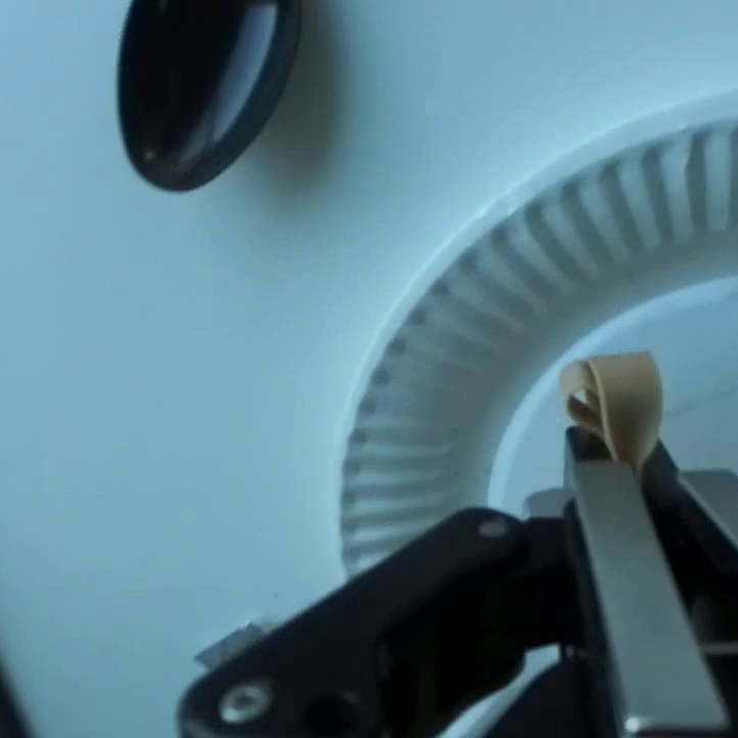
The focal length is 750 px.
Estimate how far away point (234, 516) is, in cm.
22.0
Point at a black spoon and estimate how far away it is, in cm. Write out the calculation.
Location: (208, 49)
Opposite edges: (118, 95), (281, 95)
Span in pixels = 281 - 118 = 163 px
True span: about 3.5 cm
Distance = focal length * true span / span in pixels = 750 * 3.5 / 163 = 16.1 cm
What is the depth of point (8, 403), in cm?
21.2
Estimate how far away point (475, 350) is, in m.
0.189
